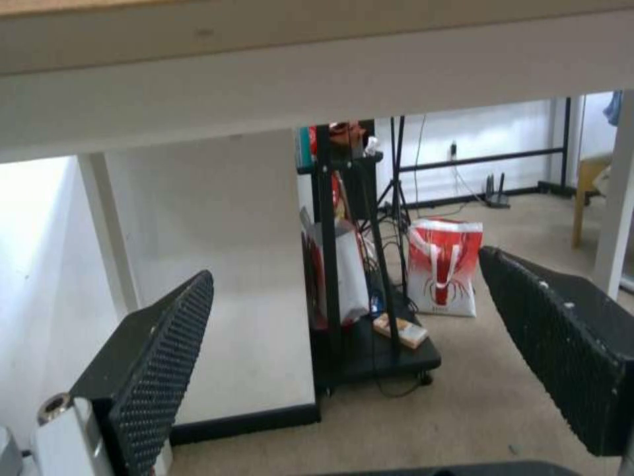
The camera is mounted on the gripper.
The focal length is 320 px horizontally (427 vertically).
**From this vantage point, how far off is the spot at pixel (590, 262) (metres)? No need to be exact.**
roughly 1.70 metres

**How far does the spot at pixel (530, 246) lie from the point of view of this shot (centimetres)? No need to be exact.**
roughly 197 centimetres

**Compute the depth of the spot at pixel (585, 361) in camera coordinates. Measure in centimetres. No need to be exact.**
roughly 7 centimetres

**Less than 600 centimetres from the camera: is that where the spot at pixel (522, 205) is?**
yes

